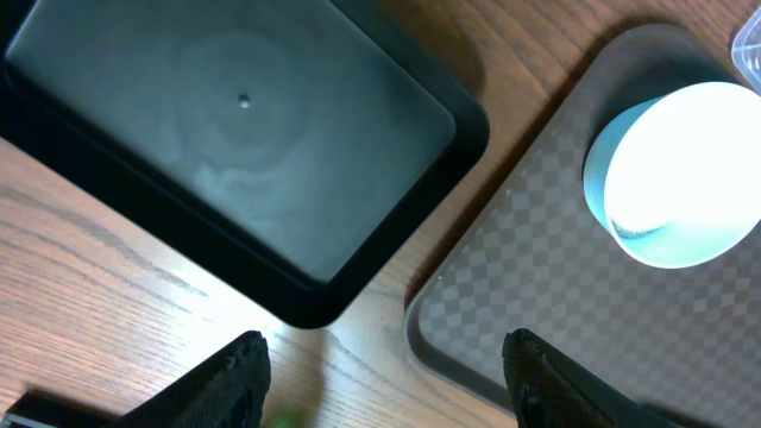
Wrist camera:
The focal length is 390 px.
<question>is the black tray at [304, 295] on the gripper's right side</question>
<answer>No</answer>
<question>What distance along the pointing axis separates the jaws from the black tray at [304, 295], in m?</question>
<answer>0.16 m</answer>
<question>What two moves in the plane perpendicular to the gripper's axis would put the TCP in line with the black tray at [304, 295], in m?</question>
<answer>0.06 m to the left, then 0.11 m down</answer>
